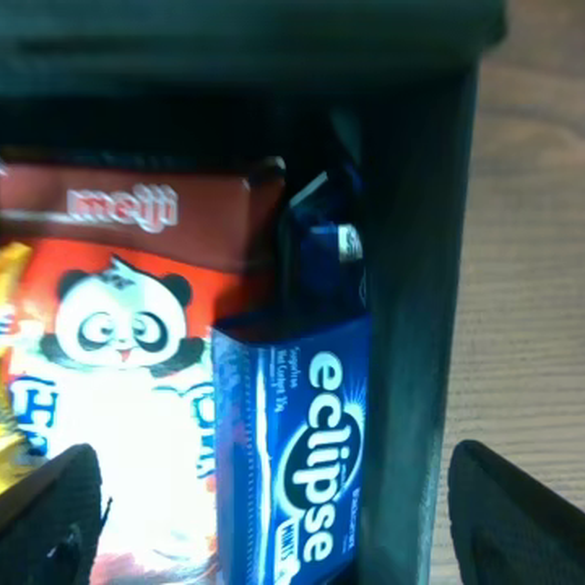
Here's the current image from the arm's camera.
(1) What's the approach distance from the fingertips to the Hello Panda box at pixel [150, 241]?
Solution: ~4.7 cm
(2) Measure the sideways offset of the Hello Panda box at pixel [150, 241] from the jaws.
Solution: 2.9 cm left
